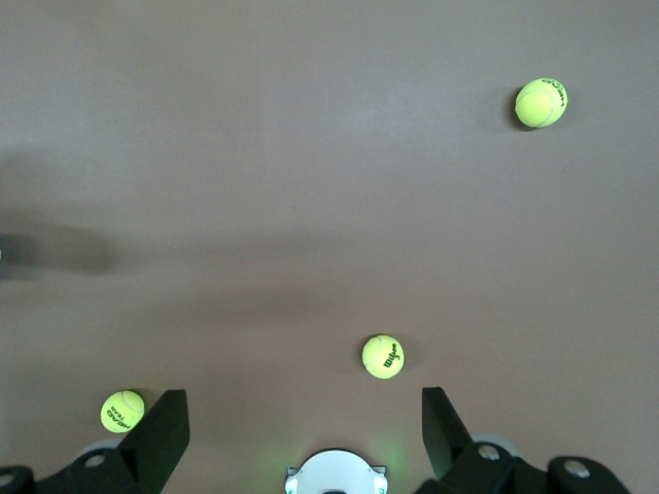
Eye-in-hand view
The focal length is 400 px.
farthest of the spot at pixel <469, 464> and the spot at pixel <114, 225> - The spot at pixel <114, 225>
depth reading for the spot at pixel <206, 343> - 27.4 inches
the spot at pixel <332, 140> vs the spot at pixel <462, 465> nearer - The spot at pixel <462, 465>
camera depth of the spot at pixel <264, 151> - 24.7 inches
